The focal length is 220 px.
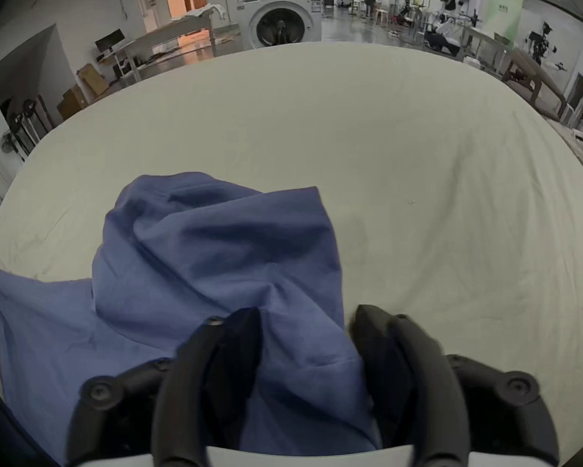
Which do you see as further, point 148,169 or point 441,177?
point 148,169

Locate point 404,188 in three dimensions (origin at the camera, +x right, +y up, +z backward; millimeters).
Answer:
(87, 34, -149)

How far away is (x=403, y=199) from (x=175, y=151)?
0.226m

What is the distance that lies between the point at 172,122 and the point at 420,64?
1.671 ft

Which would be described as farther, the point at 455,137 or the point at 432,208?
the point at 455,137

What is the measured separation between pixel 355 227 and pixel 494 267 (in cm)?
11.2

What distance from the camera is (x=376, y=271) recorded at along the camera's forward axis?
0.122 metres

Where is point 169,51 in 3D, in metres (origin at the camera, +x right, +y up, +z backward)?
(-3.206, 4.369, -3.503)

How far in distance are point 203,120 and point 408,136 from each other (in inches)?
9.27

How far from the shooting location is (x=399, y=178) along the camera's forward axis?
0.154m

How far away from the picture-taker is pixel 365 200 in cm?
14.7

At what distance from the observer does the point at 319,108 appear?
0.703 feet

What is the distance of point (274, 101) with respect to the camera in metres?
0.232

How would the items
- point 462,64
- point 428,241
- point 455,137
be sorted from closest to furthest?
point 428,241
point 455,137
point 462,64

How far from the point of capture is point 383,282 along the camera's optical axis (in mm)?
118

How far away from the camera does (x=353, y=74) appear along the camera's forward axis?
0.268 meters

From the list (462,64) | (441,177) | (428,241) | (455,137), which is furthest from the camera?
(462,64)

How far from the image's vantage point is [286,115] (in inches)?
8.33

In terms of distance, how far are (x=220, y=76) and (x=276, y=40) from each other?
144.7 centimetres

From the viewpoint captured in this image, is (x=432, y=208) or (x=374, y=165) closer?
(x=432, y=208)

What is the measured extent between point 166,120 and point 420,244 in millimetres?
335

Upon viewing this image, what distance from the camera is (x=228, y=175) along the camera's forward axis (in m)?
0.172

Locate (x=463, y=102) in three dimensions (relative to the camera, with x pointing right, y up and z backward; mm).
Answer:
(269, 203, -222)
